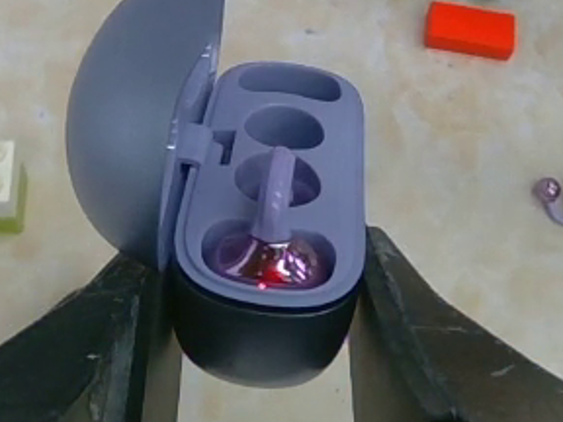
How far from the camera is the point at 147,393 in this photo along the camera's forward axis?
0.358 feet

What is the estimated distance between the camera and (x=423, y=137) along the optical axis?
0.47 meters

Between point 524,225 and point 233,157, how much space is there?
0.35 m

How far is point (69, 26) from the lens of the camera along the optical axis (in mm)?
471

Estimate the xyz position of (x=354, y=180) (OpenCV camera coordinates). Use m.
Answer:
(0.011, -0.005, 0.129)

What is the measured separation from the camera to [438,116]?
1.548 ft

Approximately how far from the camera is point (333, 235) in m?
0.12

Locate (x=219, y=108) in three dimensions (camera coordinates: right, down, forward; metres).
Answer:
(-0.010, -0.017, 0.135)

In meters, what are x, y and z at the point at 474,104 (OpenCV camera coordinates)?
(0.108, -0.061, 0.477)

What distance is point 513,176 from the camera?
1.511 feet

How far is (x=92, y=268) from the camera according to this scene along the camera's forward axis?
0.42 m

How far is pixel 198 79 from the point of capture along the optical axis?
0.379 feet

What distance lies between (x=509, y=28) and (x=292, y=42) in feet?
0.41

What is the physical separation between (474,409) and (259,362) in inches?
1.82

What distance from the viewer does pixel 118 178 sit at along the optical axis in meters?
0.10
